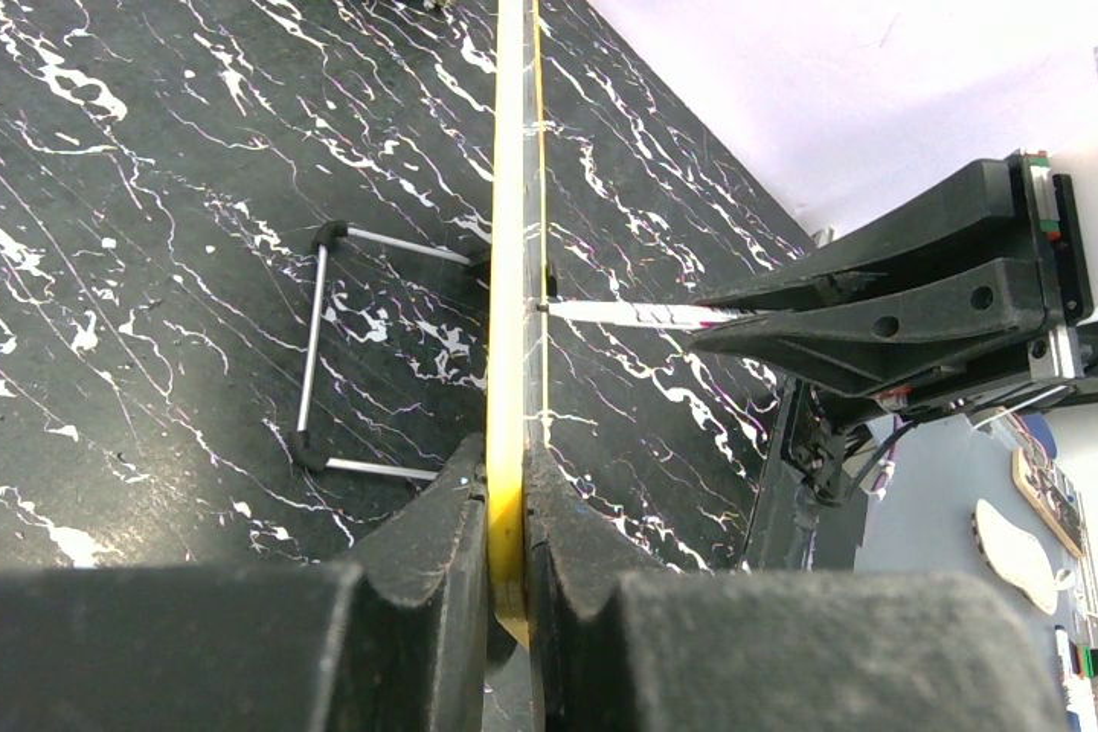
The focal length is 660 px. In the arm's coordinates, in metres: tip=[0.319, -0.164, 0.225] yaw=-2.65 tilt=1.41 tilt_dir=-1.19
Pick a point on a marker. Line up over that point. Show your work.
Marker: at (705, 319)
Spot straight below the gripper: (257, 593)
Offset right in the image ≈ 0.122 m
Offset up in the image ≈ 0.098 m
Image right, in the arm's axes = (cos(yaw), sin(yaw)) = (cos(-2.65), sin(-2.65)) = (-0.882, -0.472)
Image up, in the arm's axes = (-sin(yaw), cos(yaw)) = (0.472, -0.882)
Move = offset right × image right + offset up × image up = 0.122 × (-0.882, -0.472) + 0.098 × (0.472, -0.882) = (-0.061, -0.144) m
New position = tip + move = (0.319, -0.164) + (-0.061, -0.144) = (0.258, -0.308) m
Length of the move = √((-0.061)² + (-0.144)²) = 0.156 m
Lined up before the move (within 0.02 m)? 0.156 ≥ 0.02, so no
